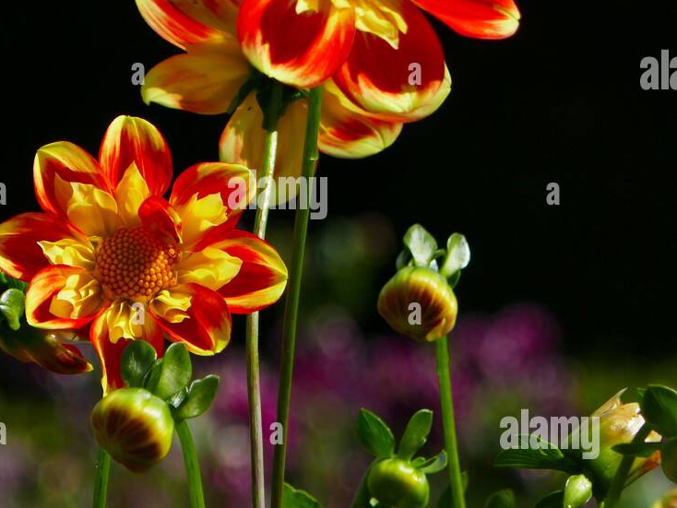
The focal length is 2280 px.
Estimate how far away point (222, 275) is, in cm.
59.8
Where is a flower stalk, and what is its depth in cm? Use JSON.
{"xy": [290, 363], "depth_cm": 59.7}
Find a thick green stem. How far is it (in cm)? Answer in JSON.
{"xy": [256, 398], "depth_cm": 59.8}
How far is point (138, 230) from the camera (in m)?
0.611
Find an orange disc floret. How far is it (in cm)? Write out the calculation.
Position in the image: (135, 265)
Edges: (95, 270), (177, 258)
Span in the image = √((177 − 95)² + (270 − 258)²) = 83 px
Real span ≈ 2.2 cm
Distance from the camera = focal length × real span ÷ span in the image = 2280 × 2.2 ÷ 83 = 60.4 cm
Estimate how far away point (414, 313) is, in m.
0.622
